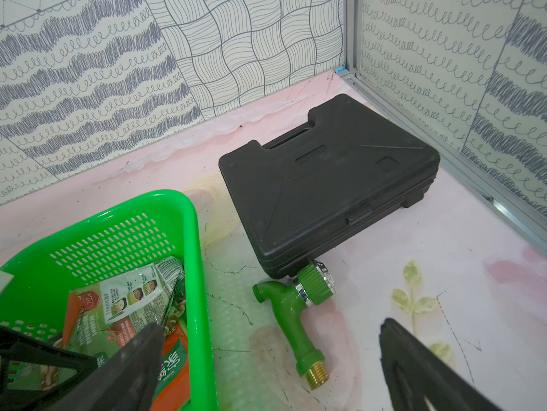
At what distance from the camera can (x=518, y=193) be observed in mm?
318

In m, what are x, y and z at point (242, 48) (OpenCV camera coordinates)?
(-0.070, -0.326, 0.504)

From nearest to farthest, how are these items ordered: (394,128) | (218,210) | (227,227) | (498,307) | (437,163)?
1. (498,307)
2. (437,163)
3. (394,128)
4. (227,227)
5. (218,210)

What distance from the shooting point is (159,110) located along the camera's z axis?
1.782 ft

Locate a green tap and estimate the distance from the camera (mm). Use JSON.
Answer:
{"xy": [297, 320], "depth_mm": 233}

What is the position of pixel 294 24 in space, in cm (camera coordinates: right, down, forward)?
(4.7, -37.3, 50.3)

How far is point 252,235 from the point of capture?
0.254m

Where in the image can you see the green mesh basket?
[198, 284]

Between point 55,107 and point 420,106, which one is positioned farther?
point 55,107

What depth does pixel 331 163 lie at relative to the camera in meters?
0.284

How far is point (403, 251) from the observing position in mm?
269

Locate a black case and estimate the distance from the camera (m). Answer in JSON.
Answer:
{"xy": [327, 185], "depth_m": 0.265}

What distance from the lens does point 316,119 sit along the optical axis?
348 millimetres

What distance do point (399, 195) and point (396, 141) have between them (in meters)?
0.063

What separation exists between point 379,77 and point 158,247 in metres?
0.557

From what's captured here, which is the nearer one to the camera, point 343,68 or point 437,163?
point 437,163

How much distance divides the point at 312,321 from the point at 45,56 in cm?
63.6

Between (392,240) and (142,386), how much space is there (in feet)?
0.899

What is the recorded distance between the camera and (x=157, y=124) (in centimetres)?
56.5

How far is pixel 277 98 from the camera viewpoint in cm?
53.6
